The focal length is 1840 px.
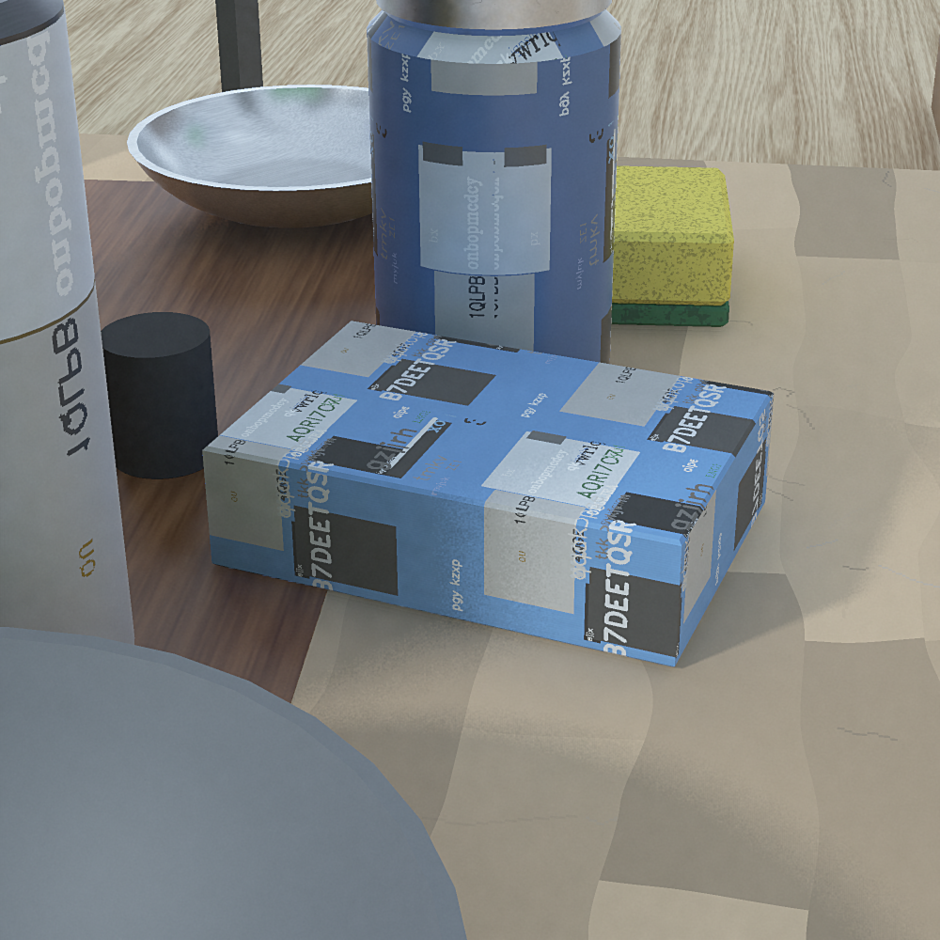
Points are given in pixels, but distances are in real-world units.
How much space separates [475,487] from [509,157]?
0.091 meters

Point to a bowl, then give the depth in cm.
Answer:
(264, 154), 61.4 cm

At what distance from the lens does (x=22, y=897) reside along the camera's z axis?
0.279 m

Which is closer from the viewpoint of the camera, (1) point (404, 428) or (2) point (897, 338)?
(1) point (404, 428)

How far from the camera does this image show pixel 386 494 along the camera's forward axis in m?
0.367

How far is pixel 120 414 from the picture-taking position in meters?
0.422

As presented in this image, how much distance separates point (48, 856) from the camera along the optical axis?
280 millimetres

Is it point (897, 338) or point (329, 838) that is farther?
point (897, 338)

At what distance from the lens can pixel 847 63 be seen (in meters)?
3.634

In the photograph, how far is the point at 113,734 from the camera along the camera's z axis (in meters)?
0.279

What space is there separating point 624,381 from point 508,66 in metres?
0.074

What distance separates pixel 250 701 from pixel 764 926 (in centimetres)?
9.4

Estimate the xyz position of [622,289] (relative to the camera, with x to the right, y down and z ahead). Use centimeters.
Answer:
(4.1, -4.9, 49.8)

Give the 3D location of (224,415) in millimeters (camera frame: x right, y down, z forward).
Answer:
(-61, -13, 457)

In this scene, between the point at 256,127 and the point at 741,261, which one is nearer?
the point at 741,261

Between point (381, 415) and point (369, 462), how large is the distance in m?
0.022

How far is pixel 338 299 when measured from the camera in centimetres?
52.0

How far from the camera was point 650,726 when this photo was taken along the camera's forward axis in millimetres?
344
